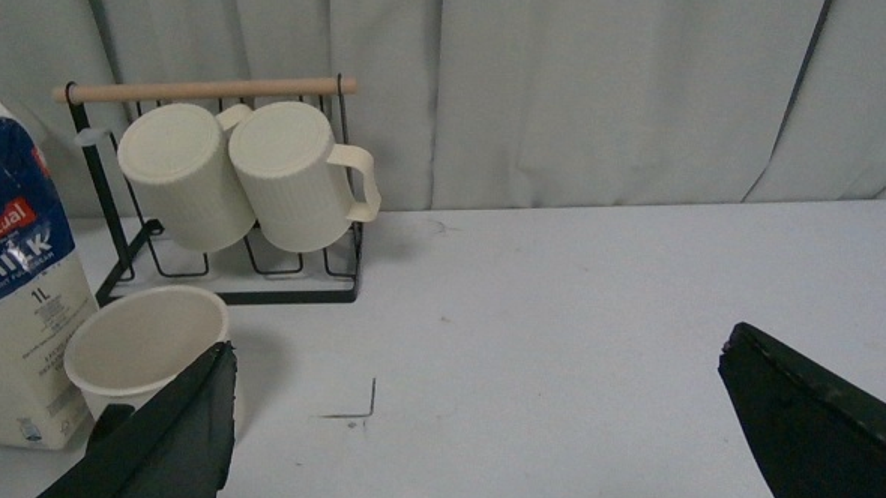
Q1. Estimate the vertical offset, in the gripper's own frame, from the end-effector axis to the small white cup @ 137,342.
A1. Shift 21.3 cm down.

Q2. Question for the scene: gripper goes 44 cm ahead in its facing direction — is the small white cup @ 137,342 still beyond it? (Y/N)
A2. N

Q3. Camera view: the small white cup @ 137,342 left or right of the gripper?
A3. Going by the photo, left.

